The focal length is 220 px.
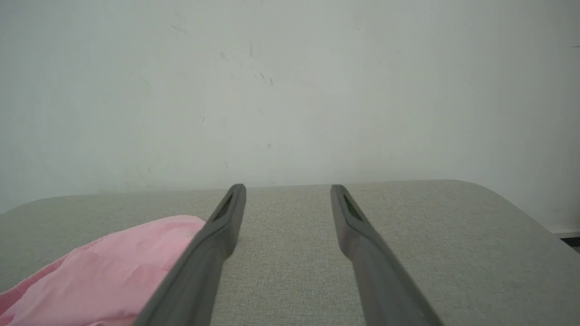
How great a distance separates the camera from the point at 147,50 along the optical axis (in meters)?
0.491

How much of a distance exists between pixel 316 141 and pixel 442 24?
35.3cm

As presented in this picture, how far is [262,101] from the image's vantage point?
1.725ft

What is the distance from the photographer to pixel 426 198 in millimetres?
388

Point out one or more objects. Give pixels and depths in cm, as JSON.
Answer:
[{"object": "garment", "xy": [113, 271], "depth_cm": 21.8}]

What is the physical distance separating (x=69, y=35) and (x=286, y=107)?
0.531m

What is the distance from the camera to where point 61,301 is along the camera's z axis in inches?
7.53

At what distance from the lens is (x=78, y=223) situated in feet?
1.257

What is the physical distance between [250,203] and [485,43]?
0.576 meters

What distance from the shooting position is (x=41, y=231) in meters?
0.373

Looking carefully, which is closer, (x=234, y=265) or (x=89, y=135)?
(x=234, y=265)

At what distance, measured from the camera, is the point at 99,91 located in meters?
0.542

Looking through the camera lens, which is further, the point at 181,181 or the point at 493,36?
the point at 181,181

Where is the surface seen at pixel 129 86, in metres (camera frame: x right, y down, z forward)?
(-0.385, -0.185, 0.532)

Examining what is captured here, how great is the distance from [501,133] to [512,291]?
0.464 meters

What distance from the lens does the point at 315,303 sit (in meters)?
0.222

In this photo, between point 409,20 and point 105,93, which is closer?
point 409,20

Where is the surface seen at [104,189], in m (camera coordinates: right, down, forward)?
(-0.577, 0.086, 0.685)
